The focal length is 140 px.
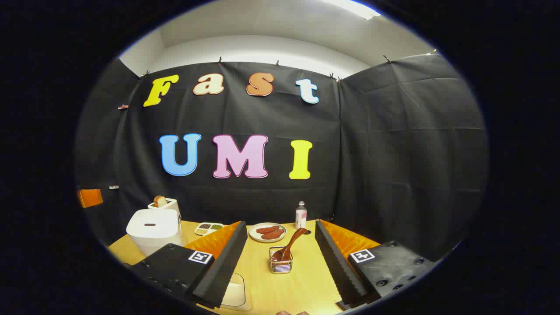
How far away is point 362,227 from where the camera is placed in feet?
2.658

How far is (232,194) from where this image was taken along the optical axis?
0.865m

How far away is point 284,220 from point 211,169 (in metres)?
0.660

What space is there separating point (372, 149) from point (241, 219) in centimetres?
107.0

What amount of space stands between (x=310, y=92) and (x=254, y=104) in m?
0.480

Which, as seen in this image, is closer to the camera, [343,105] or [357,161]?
[357,161]

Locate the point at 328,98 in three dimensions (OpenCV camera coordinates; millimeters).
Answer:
(435, -639, 1086)

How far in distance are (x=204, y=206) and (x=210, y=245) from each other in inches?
34.98

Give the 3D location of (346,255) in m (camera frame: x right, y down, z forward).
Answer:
(0.047, 0.075, 0.068)

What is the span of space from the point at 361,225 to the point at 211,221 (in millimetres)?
1100

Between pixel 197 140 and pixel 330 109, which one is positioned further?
pixel 330 109

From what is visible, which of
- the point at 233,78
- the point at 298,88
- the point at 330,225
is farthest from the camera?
the point at 298,88

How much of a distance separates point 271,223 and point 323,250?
74.1 centimetres

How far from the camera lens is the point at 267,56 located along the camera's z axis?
0.912 m

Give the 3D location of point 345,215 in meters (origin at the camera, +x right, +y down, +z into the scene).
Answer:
(0.549, 0.502, 0.994)

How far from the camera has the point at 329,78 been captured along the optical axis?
1106mm

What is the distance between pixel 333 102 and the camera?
110.3 cm

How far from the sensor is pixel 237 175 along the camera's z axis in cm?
87.6

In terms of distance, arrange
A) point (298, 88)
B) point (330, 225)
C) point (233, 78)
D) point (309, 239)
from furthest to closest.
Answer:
point (298, 88)
point (233, 78)
point (309, 239)
point (330, 225)

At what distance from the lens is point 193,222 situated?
683 mm

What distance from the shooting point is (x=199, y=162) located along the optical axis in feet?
2.615

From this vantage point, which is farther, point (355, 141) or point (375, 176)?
point (355, 141)

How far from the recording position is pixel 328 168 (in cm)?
108.5
